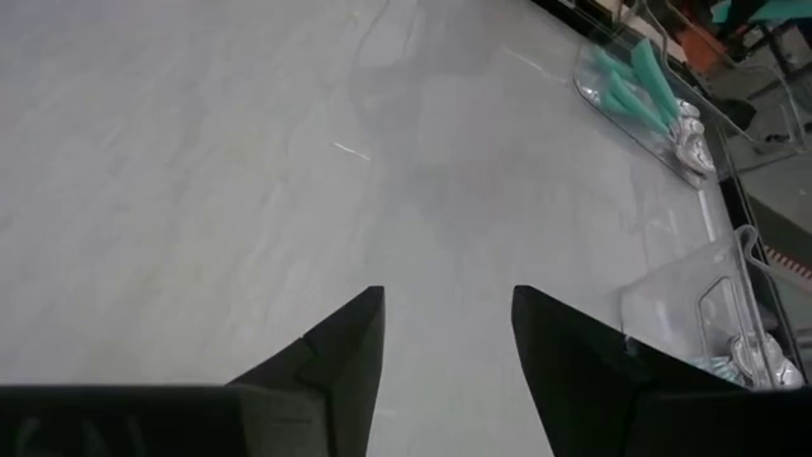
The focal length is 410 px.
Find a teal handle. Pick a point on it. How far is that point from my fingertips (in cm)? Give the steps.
Where the fingertips would meet: pixel (447, 300), depth ≈ 10.9 cm
Teal handle: pixel (643, 61), depth ≈ 52.7 cm
Ahead = object depth − fingertip depth = 52.7 − 10.9 = 41.8 cm
Right of the fingertips ≈ 29.5 cm
Down from the fingertips ≈ -23.7 cm
Distance = √(ahead² + right² + down²) = √(41.8² + 29.5² + (-23.7)²) = 56.4 cm
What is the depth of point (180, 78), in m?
0.256
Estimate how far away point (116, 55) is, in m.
0.243
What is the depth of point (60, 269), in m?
0.188
